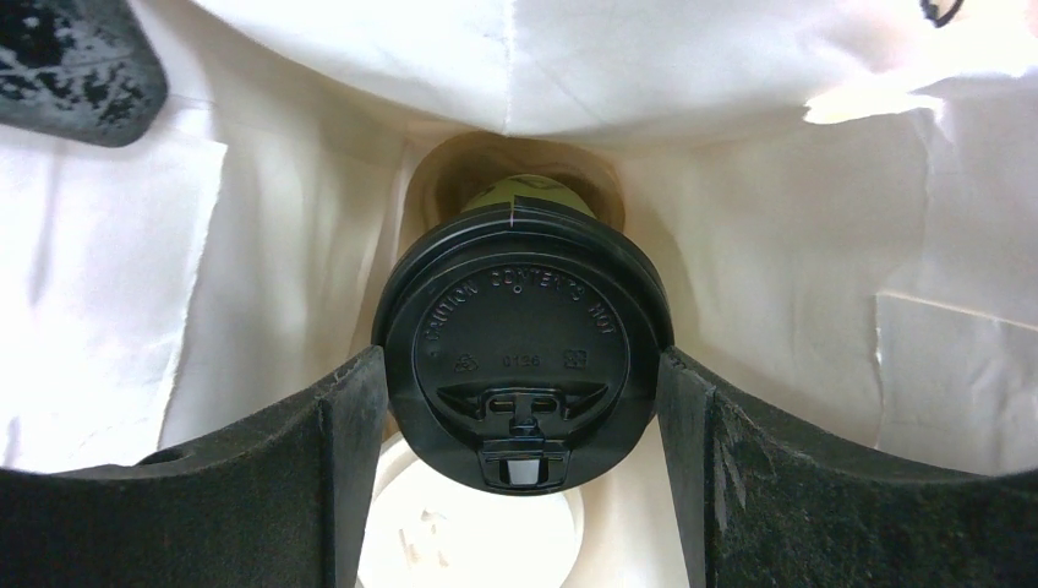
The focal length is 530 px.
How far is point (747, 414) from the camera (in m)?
0.094
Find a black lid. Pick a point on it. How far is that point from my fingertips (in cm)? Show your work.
Where the fingertips would meet: pixel (523, 357), depth ≈ 15.0 cm
Black lid: pixel (524, 333), depth ≈ 14.4 cm
Forward = object depth − fingertip depth = 14.4 − 15.0 = -0.6 cm
Right of the fingertips ≈ 0.0 cm
Down from the fingertips ≈ -0.7 cm
Total distance = √(forward² + right² + down²) = √((-0.6)² + 0.0² + (-0.7)²) = 0.9 cm
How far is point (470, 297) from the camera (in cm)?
13.9
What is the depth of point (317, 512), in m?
0.095
